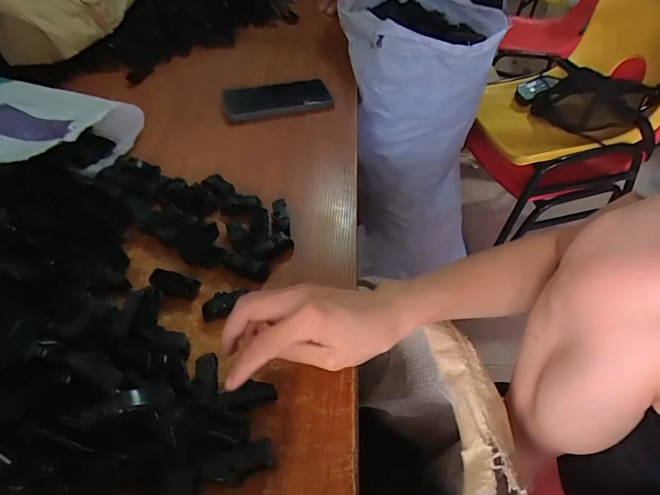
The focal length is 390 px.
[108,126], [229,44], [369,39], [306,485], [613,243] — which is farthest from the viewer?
[229,44]

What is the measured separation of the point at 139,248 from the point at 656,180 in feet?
1.473

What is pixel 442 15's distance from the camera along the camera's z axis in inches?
30.94

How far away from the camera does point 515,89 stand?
3.411 feet

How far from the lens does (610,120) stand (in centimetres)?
90.0

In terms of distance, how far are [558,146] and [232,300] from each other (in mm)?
858

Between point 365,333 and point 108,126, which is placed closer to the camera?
point 365,333

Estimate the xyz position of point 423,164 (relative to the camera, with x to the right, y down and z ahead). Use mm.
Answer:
(172, -152, 720)

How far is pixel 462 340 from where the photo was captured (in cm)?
35.1

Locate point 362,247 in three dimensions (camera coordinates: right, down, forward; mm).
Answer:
(65, 1, 795)

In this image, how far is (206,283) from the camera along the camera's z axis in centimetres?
39.2

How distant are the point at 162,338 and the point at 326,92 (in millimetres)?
460

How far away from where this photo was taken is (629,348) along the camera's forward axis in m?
0.207

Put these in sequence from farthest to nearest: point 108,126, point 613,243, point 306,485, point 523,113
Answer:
point 523,113
point 108,126
point 306,485
point 613,243

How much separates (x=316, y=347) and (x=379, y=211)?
20.52 inches

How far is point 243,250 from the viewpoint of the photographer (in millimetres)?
400

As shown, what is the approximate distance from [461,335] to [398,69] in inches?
16.72

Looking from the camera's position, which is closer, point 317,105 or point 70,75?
point 317,105

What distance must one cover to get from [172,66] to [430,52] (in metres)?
0.440

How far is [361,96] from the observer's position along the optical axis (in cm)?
63.6

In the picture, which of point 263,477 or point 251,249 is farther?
point 251,249

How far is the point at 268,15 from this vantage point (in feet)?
2.665

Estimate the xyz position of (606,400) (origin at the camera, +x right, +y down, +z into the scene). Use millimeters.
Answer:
(160, 88, 226)
